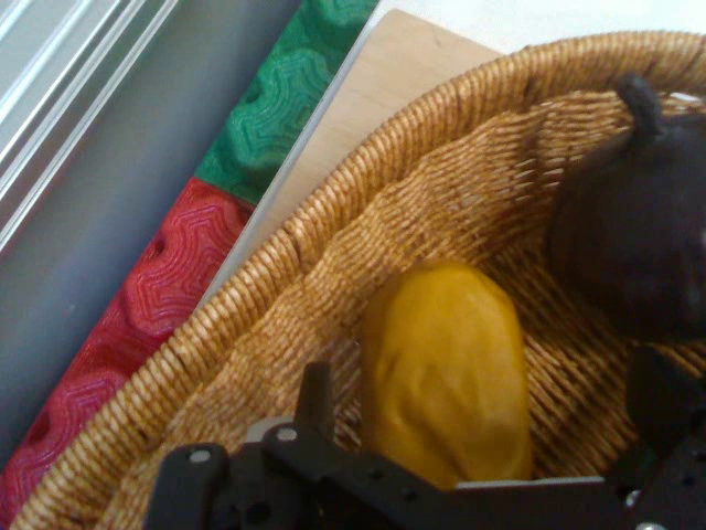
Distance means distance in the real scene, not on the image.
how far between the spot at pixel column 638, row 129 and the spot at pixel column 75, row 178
Looks like 14.9in.

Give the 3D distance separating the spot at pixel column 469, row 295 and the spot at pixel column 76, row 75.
About 11.5in apart.

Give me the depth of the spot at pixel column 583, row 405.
Approximately 9.7in.

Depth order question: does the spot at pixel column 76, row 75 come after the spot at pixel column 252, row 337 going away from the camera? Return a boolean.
true

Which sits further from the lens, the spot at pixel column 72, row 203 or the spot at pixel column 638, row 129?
The spot at pixel column 72, row 203 lies farther out.

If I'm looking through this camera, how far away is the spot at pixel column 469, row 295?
Depth: 8.0in.

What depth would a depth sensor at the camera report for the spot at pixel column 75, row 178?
Roughly 18.3in.

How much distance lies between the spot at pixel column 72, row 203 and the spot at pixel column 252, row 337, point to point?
That's roughly 12.5in.

